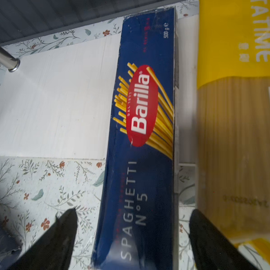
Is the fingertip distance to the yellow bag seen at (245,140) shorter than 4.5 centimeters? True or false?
false
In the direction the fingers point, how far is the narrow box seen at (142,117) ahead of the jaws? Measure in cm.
7.1 centimeters in the pointing direction.
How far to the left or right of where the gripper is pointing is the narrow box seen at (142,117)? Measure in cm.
About 1.0 centimeters to the right.
